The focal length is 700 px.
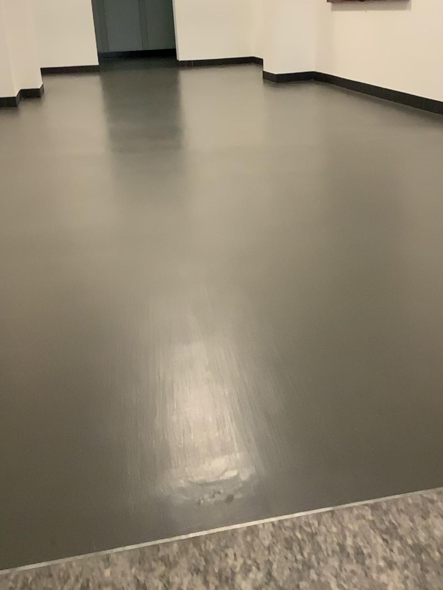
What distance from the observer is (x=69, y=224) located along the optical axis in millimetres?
2970

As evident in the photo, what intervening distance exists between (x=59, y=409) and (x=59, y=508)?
0.34 m

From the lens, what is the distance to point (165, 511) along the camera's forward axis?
4.06ft

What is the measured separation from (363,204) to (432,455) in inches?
70.9

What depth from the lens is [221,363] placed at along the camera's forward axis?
68.2 inches

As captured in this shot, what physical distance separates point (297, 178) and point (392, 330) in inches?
69.2

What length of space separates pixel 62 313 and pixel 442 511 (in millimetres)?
1277

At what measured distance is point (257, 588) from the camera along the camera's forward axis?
3.50 ft

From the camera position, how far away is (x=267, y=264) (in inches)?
93.7

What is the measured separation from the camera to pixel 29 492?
1311mm

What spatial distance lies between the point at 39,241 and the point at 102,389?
1.30 m

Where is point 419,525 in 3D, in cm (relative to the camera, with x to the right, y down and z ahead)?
(33, 38, 116)

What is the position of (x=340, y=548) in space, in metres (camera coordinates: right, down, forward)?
(0.19, 0.40, 1.13)

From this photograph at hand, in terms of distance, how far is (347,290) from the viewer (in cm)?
213

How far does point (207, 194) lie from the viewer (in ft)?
10.7

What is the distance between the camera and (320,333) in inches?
73.4

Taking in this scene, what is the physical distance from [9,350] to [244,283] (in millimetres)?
740

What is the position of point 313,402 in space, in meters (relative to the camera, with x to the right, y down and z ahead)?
(0.20, 0.24, 1.54)
